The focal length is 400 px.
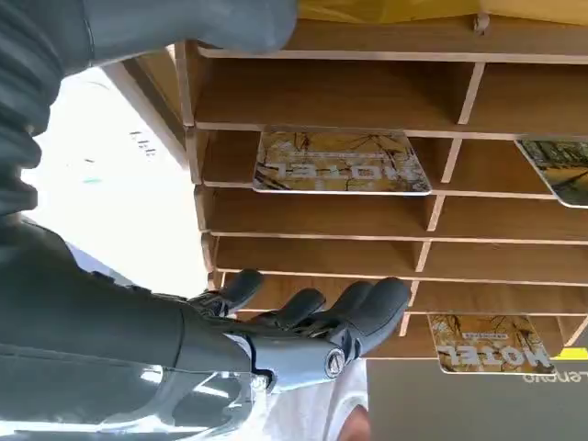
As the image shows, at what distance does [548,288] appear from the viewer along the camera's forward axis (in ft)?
0.691

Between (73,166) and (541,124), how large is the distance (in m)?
0.274

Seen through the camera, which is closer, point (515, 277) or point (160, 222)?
point (515, 277)

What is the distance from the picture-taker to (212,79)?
0.526 feet

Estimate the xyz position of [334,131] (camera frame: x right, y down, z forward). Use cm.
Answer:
(1.5, -3.3, 14.6)

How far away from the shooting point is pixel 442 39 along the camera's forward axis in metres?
0.130

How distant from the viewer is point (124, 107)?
0.696 ft

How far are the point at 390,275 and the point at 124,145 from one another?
17.3 cm

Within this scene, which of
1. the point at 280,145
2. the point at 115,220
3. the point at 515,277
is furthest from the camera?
the point at 115,220

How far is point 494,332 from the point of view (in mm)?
200

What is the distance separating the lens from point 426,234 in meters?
0.177

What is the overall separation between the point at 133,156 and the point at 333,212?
14.2 centimetres

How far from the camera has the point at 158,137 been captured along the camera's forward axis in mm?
232

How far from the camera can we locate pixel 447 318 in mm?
209

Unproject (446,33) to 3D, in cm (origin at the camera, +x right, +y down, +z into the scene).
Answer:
(5.2, -6.3, 13.2)

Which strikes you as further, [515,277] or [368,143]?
[515,277]

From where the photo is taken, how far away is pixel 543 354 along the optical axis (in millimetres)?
187

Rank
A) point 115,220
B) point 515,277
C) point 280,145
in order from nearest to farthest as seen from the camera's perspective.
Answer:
1. point 280,145
2. point 515,277
3. point 115,220

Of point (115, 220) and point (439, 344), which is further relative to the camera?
point (115, 220)

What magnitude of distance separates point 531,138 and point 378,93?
0.196ft

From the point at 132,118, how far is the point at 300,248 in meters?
0.116

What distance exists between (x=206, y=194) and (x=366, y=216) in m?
0.072

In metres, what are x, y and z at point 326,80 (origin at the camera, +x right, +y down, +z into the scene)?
(0.013, -0.056, 0.160)
